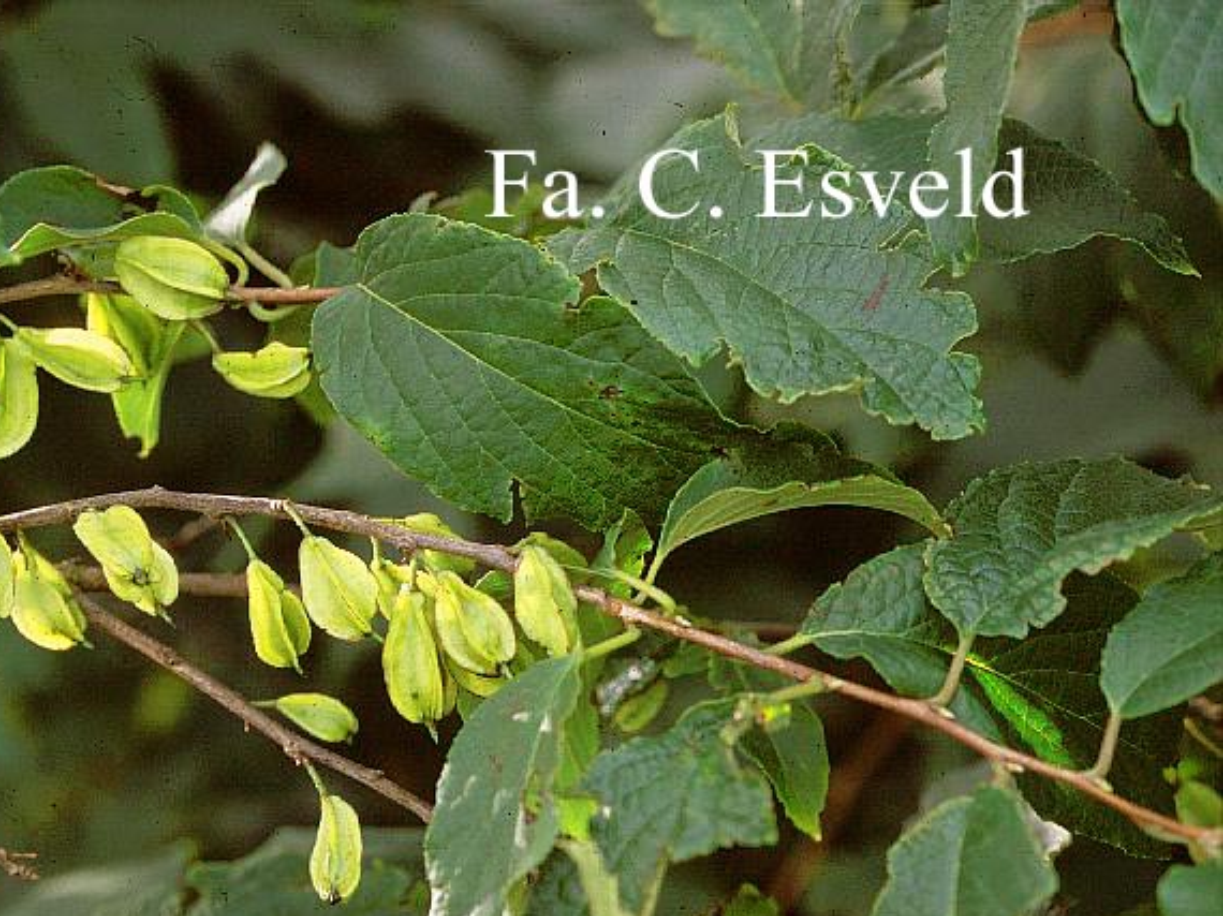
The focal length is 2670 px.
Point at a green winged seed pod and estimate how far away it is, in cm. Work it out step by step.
Location: (413, 661)
Endpoints: (404, 588), (421, 724)
Size in pixels = √((421 − 404)² + (724 − 588)²) = 137 px
True size ≈ 2.9 cm
Depth = focal length × true size ÷ size in pixels = 2670 × 2.9 ÷ 137 = 56.5 cm
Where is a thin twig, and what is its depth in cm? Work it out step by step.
Location: (249, 711)
Endpoints: (82, 608), (425, 818)
Size in pixels = √((425 − 82)² + (818 − 608)²) = 402 px
True size ≈ 8.6 cm
Depth = focal length × true size ÷ size in pixels = 2670 × 8.6 ÷ 402 = 57.1 cm
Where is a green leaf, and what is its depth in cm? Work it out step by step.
Location: (1048, 183)
Endpoints: (769, 127), (1185, 247)
Size in pixels = √((1185 − 769)² + (247 − 127)²) = 433 px
True size ≈ 10.1 cm
Depth = focal length × true size ÷ size in pixels = 2670 × 10.1 ÷ 433 = 62.3 cm
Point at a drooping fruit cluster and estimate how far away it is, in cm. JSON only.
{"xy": [91, 357], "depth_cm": 59.7}
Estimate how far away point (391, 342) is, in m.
0.596
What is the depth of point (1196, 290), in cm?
74.6
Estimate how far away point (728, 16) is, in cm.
75.1
